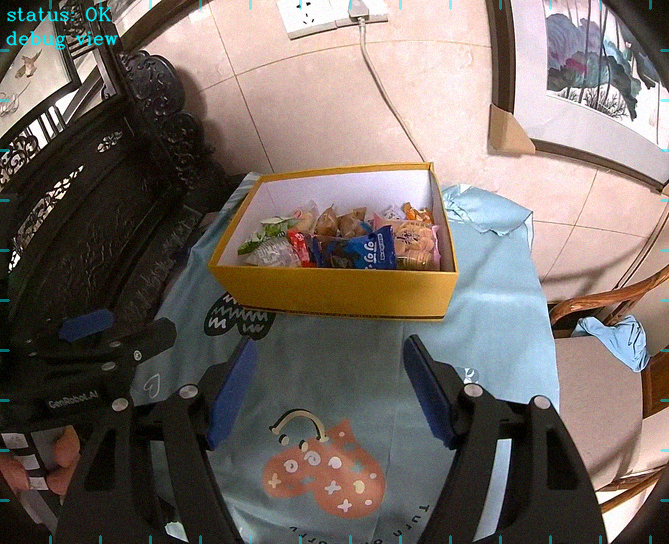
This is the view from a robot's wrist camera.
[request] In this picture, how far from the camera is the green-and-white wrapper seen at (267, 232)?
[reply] ~39.8 cm
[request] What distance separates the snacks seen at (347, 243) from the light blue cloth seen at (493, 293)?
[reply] ~24.4 cm
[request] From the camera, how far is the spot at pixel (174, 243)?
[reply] ~49.4 cm
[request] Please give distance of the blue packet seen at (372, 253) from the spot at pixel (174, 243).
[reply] ~44.0 cm
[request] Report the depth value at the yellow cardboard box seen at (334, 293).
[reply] ~32.7 cm
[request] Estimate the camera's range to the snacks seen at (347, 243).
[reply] ~32.5 cm
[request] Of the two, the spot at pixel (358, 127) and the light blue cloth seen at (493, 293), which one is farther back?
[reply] The spot at pixel (358, 127)
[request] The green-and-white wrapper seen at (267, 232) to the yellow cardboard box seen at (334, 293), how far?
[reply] ~15.6 cm
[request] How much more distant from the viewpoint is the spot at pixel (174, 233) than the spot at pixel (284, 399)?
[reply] ~17.7 cm
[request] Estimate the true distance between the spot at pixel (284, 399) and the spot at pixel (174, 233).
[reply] ~43.2 cm
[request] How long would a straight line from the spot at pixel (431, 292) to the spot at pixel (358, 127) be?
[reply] ~35.2 cm
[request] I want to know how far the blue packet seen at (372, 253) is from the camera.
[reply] ~31.5 cm
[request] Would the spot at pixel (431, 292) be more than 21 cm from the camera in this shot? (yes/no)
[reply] Yes
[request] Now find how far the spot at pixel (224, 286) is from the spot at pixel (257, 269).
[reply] ~9.6 cm
